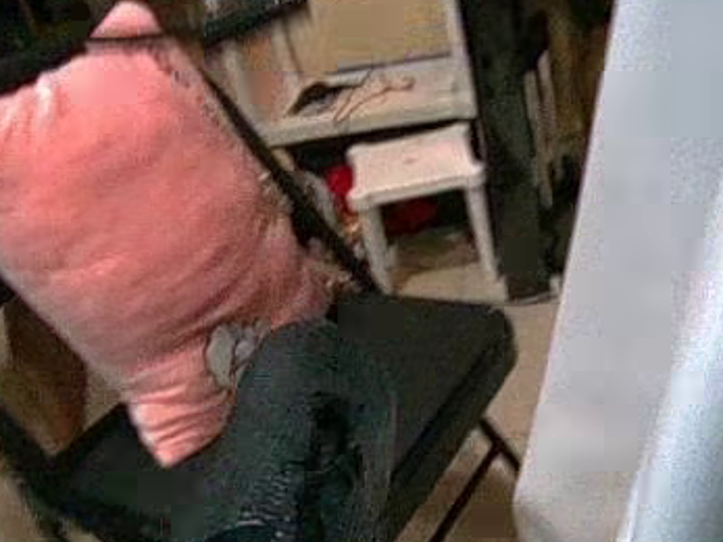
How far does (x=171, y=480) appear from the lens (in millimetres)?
844

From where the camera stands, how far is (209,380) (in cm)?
83.7

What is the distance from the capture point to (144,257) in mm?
794

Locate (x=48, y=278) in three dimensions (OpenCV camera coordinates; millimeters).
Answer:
(-270, 7, 778)

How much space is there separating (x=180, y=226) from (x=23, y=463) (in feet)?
0.817

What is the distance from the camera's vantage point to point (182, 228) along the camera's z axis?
2.661 ft

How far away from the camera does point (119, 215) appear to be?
0.789 meters

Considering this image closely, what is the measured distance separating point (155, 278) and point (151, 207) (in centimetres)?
6.5

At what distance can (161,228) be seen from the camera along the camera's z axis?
80.4 cm

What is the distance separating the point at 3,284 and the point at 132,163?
0.550 feet

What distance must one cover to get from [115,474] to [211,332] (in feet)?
0.597

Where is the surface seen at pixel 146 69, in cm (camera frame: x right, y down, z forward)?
(-20.0, -19.1, 83.8)

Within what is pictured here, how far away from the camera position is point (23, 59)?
2.672ft

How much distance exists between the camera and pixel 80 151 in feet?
2.558

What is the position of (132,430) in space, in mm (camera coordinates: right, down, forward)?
(-236, 167, 913)

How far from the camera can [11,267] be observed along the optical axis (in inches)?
30.60
